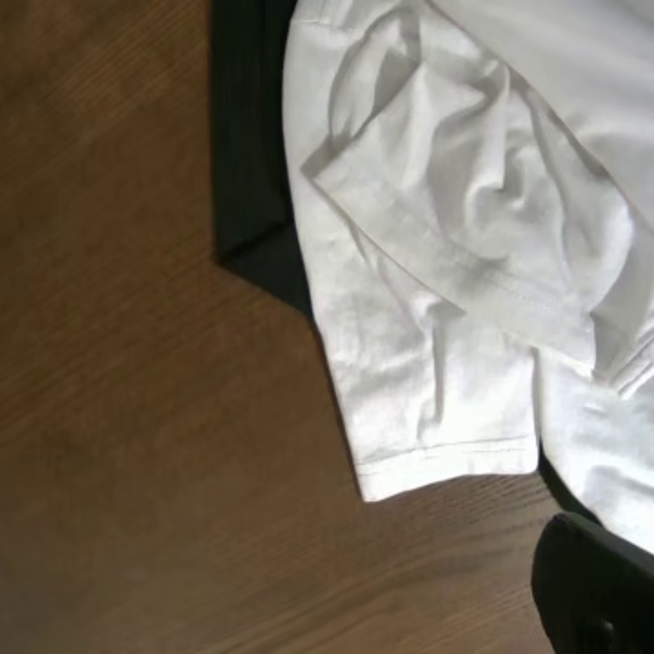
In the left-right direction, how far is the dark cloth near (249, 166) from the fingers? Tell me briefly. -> Roughly 0.006 metres left.
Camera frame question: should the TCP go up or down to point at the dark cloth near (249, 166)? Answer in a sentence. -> Nudge it up.
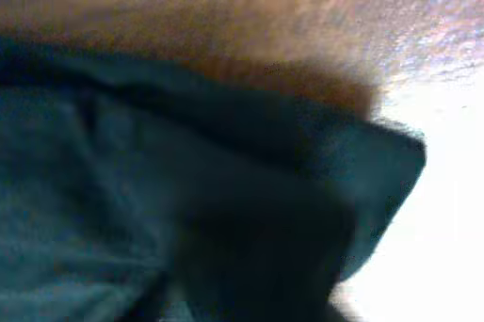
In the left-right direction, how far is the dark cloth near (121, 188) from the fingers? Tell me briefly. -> Roughly 0.033 metres left.
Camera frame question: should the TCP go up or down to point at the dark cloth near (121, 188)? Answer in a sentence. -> Nudge it up.
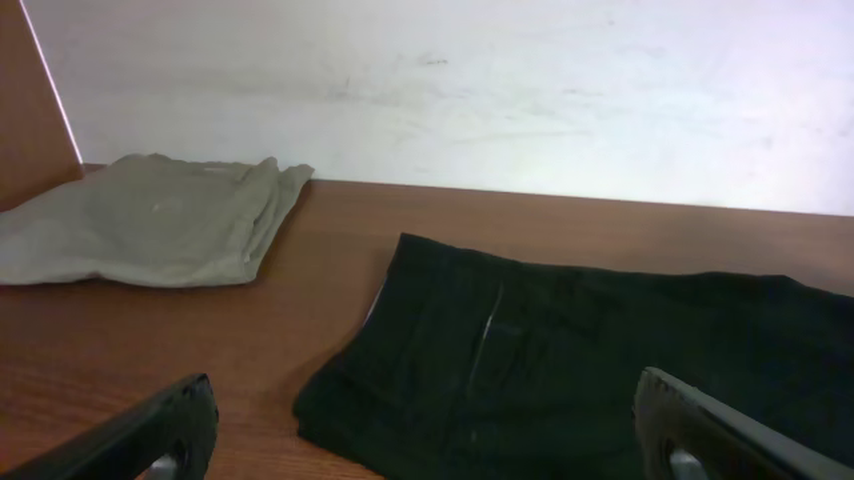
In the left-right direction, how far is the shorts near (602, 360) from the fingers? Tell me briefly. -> Roughly 0.140 metres right.
